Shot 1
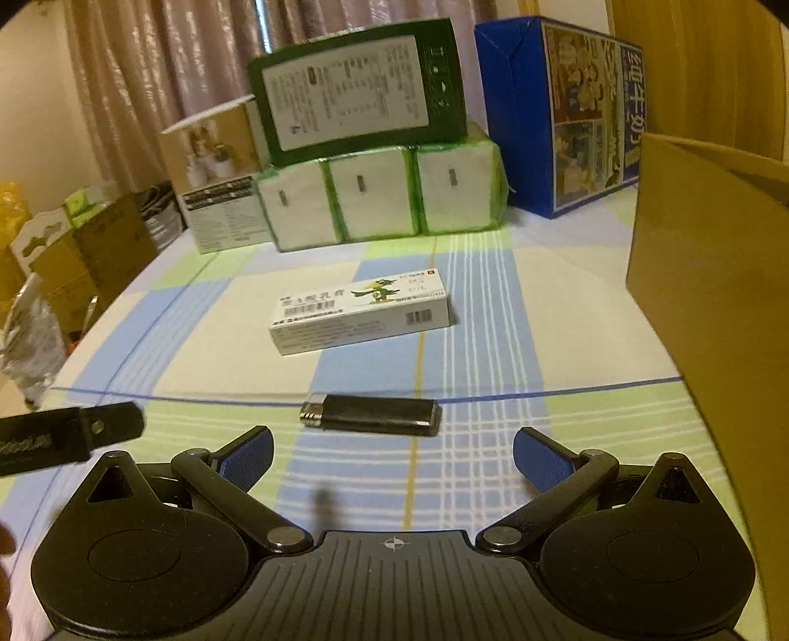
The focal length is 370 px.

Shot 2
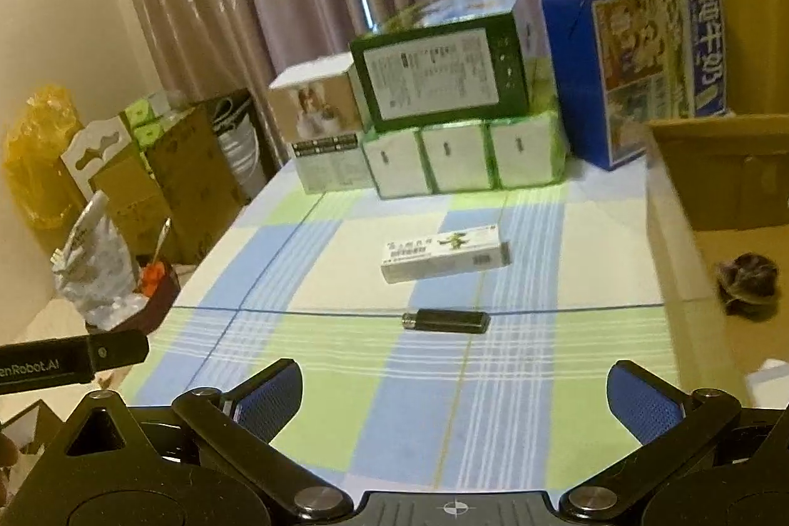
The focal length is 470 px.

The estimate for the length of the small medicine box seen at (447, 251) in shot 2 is 13.1 cm.
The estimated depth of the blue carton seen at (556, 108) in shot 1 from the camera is 29.1 cm.
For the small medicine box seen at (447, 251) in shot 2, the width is 4.4 cm.
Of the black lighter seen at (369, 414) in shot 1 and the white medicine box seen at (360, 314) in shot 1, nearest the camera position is the black lighter.
